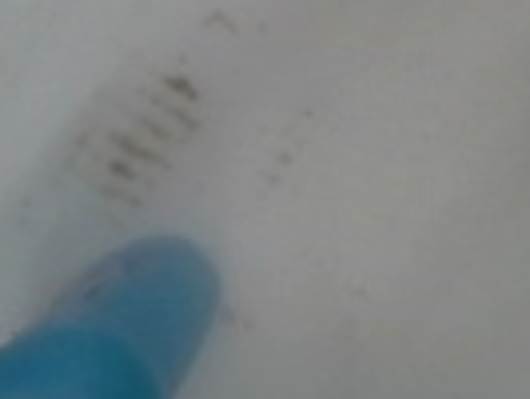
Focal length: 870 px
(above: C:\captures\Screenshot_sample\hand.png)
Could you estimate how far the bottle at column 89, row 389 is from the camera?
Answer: 22 cm.
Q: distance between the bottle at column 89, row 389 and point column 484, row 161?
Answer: 22 cm.
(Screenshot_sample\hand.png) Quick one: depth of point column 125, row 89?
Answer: 38 cm.
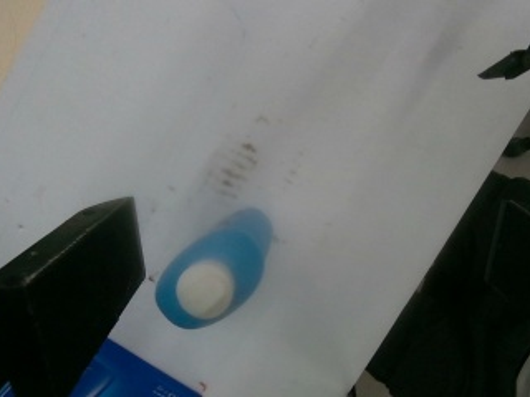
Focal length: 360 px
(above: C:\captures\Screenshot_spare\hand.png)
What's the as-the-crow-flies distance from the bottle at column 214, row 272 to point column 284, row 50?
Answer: 27 cm.
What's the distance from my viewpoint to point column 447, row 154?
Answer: 38 cm.
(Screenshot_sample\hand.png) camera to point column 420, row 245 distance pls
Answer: 38 cm.
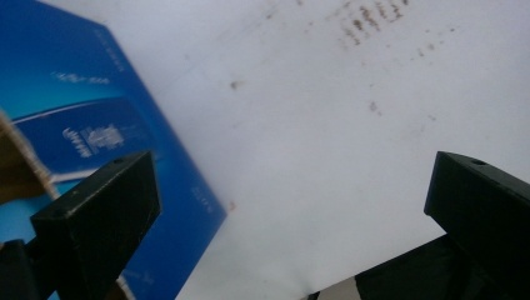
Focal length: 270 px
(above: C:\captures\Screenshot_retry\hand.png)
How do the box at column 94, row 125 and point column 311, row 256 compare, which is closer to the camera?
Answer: The box at column 94, row 125.
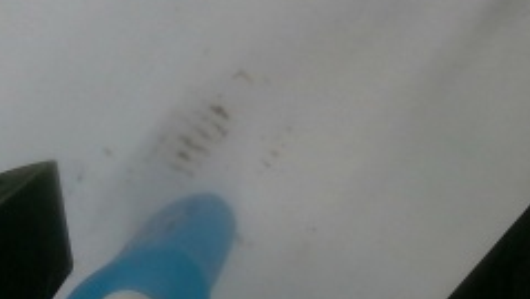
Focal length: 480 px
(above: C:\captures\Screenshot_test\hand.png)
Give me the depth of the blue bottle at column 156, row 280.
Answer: 22 cm.
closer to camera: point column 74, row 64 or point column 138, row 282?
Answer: Point column 138, row 282.
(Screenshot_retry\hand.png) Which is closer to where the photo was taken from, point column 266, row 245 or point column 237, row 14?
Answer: Point column 237, row 14.
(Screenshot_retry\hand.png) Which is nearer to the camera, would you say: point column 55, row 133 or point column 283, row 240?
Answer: Point column 55, row 133.
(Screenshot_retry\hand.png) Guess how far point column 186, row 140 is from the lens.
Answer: 31 cm.
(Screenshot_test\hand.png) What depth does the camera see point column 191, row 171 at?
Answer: 38 cm.
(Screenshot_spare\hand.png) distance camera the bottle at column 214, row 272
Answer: 20 cm.
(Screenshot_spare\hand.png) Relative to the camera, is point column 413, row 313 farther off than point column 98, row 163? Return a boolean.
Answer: True
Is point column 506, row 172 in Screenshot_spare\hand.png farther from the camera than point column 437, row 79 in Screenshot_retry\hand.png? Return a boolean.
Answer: True
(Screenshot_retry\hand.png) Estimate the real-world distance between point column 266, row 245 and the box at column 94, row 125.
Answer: 22 cm.
